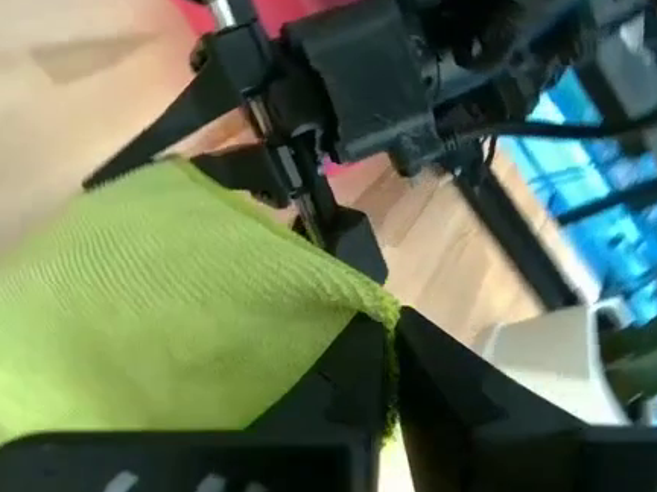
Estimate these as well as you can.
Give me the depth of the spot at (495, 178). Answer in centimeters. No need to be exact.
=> 67 cm
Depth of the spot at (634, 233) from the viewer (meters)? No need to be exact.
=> 2.32 m
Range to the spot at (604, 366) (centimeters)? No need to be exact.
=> 45 cm
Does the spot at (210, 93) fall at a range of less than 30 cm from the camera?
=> Yes
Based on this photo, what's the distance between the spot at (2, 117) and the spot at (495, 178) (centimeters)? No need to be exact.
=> 56 cm
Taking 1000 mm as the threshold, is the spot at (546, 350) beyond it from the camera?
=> No
